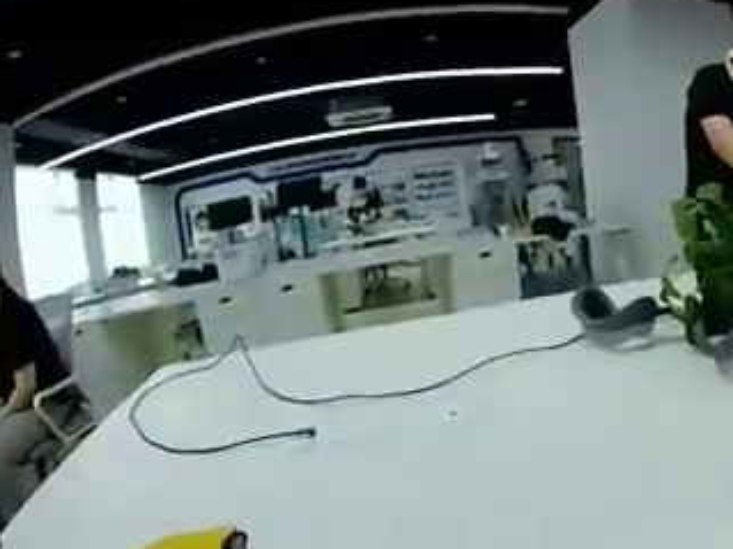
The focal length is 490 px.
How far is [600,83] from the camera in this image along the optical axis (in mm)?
3043

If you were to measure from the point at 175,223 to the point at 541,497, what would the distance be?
6.164m

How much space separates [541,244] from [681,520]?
2744 millimetres

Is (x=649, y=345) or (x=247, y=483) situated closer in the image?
(x=247, y=483)

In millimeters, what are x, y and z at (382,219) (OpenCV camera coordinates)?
(170, -611, 5449)

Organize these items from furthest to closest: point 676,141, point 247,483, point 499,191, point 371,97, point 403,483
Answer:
point 371,97
point 499,191
point 676,141
point 247,483
point 403,483

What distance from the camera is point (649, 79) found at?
254.7 cm

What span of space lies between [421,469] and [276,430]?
0.269m

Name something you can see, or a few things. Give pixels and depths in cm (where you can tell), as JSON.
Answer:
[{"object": "black cable", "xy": [295, 400]}, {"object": "table", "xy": [449, 490], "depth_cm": 45.3}]

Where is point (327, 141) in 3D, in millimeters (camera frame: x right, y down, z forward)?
(-512, -1528, 5542)

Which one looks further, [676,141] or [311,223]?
[311,223]

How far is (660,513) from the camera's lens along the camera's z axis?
1.053 feet

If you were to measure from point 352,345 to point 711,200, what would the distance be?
0.782 metres

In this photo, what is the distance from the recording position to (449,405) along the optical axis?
2.174 feet

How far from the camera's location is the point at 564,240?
2708mm

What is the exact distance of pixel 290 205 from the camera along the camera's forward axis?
546.1 cm

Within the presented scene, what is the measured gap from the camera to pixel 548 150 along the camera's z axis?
536.4 centimetres

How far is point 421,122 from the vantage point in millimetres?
5461
